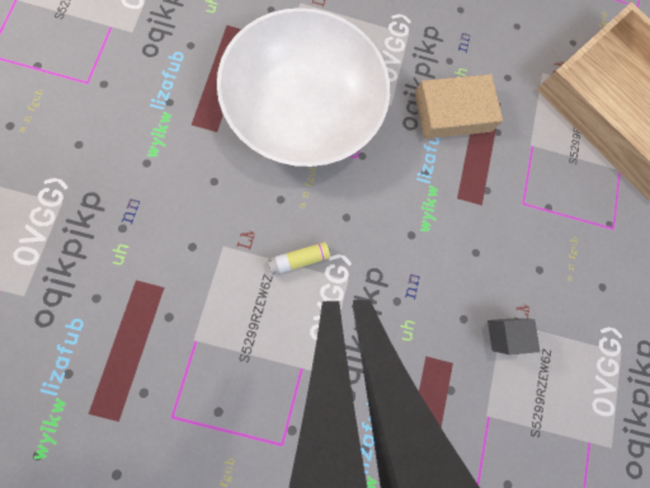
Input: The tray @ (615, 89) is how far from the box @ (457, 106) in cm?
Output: 17.5 cm
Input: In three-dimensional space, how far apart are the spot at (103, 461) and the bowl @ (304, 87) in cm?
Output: 34.4 cm
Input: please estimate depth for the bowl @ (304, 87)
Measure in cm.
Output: 33.4 cm
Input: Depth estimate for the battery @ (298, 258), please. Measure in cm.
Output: 29.6 cm
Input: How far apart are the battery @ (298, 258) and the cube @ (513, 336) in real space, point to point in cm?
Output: 18.0 cm
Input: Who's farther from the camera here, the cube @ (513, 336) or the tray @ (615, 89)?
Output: the tray
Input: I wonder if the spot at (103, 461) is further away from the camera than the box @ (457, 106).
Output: nope
